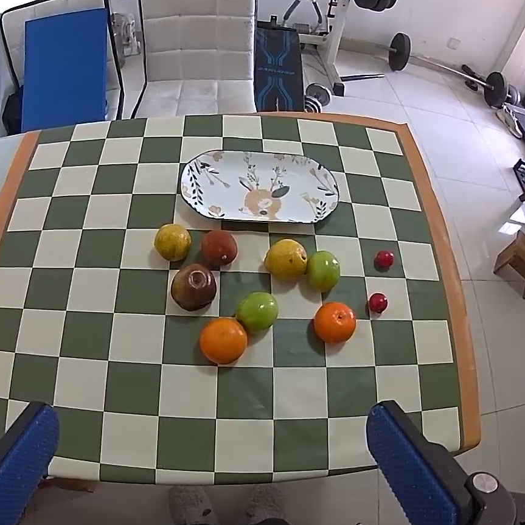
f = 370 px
What's the camera depth reading for the yellow fruit (millimetres)? No need to be exact. Leave out the unit. Answer: 540
Determine the length of the empty oval deer-patterned plate. Use millimetres. No need to be exact. Leave out the unit. Answer: 285
Please tell me whether the white chair or the green-and-white checkered table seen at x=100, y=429 is farther from the camera. Answer: white chair
